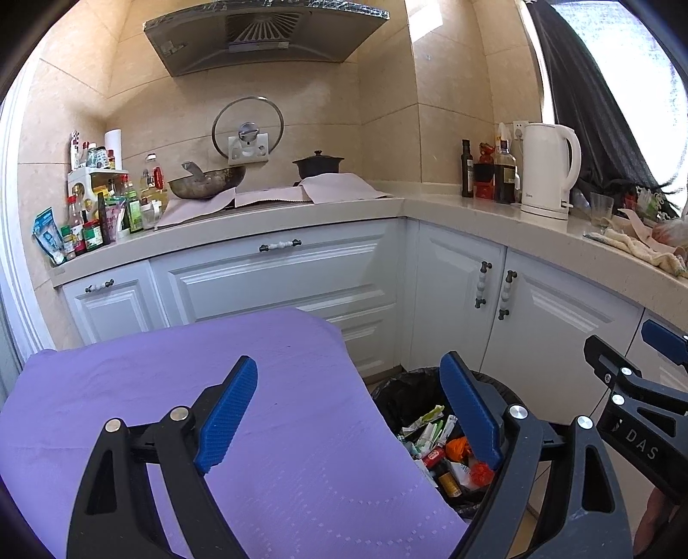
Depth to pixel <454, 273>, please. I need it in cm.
The camera is 68.2 centimetres from pixel <454, 273>.

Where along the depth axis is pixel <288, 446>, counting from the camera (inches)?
It's 9.1 inches away.

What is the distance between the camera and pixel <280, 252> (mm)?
The depth is 728 millimetres.

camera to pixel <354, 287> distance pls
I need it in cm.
I'd say 86.7 centimetres.

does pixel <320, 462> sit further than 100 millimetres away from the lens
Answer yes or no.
Yes

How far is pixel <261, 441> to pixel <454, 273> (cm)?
62.3 centimetres

